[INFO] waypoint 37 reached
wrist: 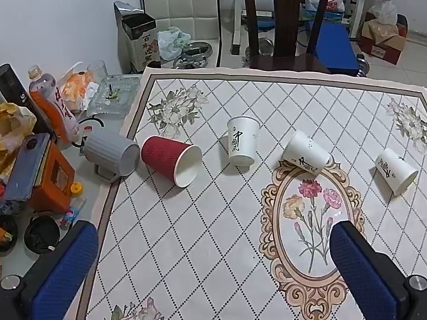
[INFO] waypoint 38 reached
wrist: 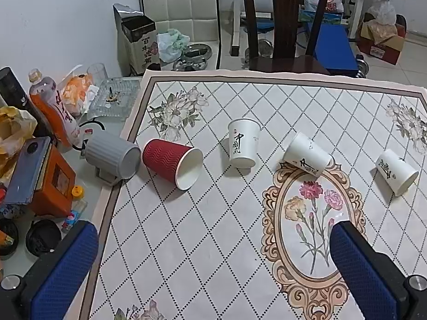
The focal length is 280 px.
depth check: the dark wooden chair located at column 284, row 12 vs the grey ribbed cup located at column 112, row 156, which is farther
The dark wooden chair.

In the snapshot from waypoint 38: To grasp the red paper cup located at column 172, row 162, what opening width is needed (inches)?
2.9 inches.

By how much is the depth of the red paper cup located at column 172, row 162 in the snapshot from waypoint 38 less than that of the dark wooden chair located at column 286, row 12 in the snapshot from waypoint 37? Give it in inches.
26.6 inches.

